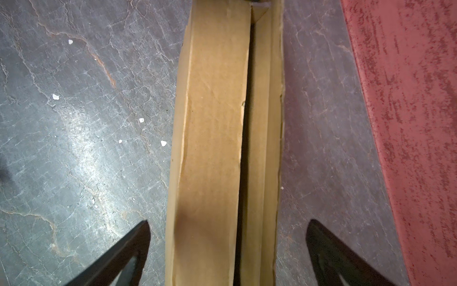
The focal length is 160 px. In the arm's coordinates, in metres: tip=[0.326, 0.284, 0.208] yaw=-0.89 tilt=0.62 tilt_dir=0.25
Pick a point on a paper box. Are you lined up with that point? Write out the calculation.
Paper box: pixel (212, 148)
Spot straight below the gripper: (214, 212)
Offset right in the picture ≈ -0.003 m
Offset up in the picture ≈ 0.047 m
Picture right, in the arm's axes = (cos(yaw), sin(yaw)) = (cos(-0.89), sin(-0.89)) = (0.629, -0.777)
Picture up, in the arm's axes = (-sin(yaw), cos(yaw)) = (0.777, 0.629)
Move = offset right × picture right + offset up × picture up = -0.003 × (0.629, -0.777) + 0.047 × (0.777, 0.629) = (0.035, 0.032) m
New position = tip + move = (0.326, 0.284) + (0.035, 0.032) = (0.361, 0.316) m
Length of the move = √(0.035² + 0.032²) = 0.047 m
Lined up (within 0.02 m)? 0.047 ≥ 0.02, so no
